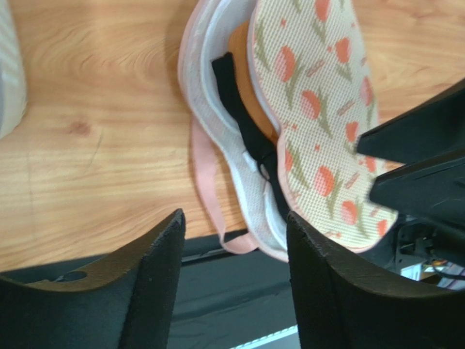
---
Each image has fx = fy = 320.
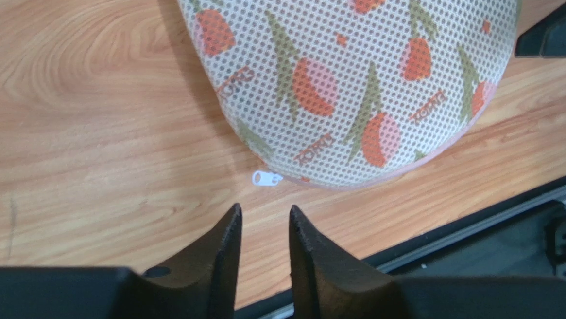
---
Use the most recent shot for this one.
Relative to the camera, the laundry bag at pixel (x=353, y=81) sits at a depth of 16 centimetres.
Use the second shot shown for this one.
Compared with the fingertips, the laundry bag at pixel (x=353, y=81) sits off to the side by 4 centimetres to the right.
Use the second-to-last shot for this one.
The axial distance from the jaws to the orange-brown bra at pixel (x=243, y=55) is 17 centimetres.
